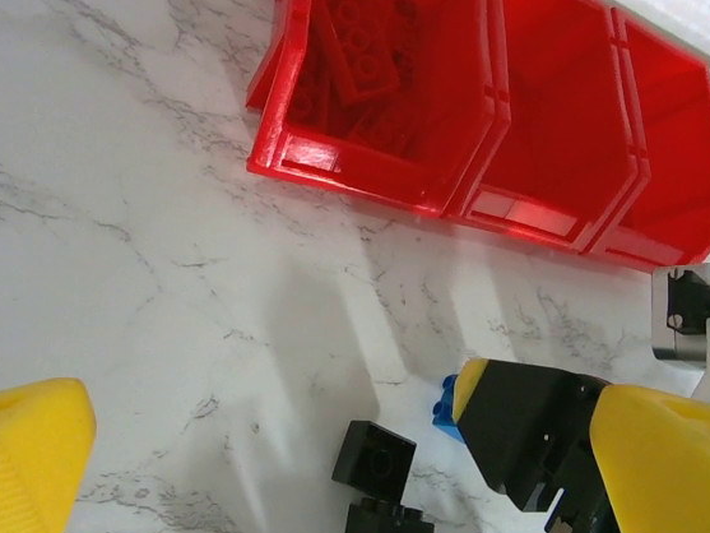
Distance of pixel <581, 468> from the lens? No need to be exact. Use a full sentence.
Answer:
From where the picture was taken, pixel <581, 468> is about 19 centimeters away.
Distance of pixel <139, 78> from the lens? No need to be exact. Use a full sentence.
Answer:
From where the picture was taken, pixel <139, 78> is about 26 centimeters away.
Distance of pixel <26, 306> from the lens? No need to be exact. Use a full sentence.
Answer:
From where the picture was taken, pixel <26, 306> is about 21 centimeters away.
Distance of pixel <601, 153> from the lens? No need to be exact. Use a full sentence.
Answer:
From where the picture was taken, pixel <601, 153> is about 34 centimeters away.
Distance of pixel <585, 12> from the lens? No need to be exact. Use a full sentence.
Answer:
From where the picture was taken, pixel <585, 12> is about 36 centimeters away.
Distance of pixel <599, 151> from the lens? No need to be exact. Use a full sentence.
Answer:
From where the picture was taken, pixel <599, 151> is about 34 centimeters away.
